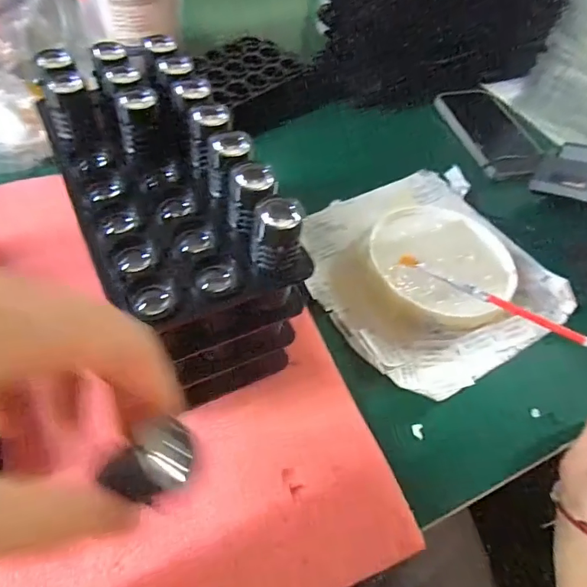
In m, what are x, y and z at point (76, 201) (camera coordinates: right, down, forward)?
(-0.118, -0.049, 0.230)

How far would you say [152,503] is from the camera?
23.7 centimetres

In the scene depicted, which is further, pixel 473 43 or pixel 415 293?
pixel 473 43

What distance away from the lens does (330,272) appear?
37.1cm

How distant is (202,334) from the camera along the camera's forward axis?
8.79 inches

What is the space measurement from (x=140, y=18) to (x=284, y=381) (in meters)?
0.382

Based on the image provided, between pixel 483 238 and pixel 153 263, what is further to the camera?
pixel 483 238

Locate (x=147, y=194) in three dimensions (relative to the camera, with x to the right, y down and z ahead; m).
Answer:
(-0.082, -0.055, 0.242)

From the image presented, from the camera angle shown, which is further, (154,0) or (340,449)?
(154,0)

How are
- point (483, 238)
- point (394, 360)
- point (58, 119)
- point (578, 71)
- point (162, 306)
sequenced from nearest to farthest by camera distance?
point (162, 306) < point (58, 119) < point (394, 360) < point (483, 238) < point (578, 71)

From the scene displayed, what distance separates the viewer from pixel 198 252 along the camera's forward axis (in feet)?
0.728

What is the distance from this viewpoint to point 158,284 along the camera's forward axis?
0.207 metres

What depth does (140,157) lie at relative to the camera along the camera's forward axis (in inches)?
10.07

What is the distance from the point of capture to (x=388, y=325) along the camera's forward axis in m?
0.346

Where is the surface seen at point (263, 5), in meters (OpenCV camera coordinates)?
(-0.042, -0.384, 0.596)

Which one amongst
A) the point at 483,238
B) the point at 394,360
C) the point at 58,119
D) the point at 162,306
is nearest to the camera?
the point at 162,306

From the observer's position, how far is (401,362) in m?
0.328

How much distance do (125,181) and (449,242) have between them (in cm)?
27.2

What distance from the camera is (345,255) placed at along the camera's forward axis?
383mm

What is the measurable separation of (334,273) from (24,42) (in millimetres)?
354

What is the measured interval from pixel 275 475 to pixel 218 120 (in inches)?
8.06

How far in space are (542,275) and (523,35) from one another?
0.295 m

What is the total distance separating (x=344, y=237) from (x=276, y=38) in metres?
0.374
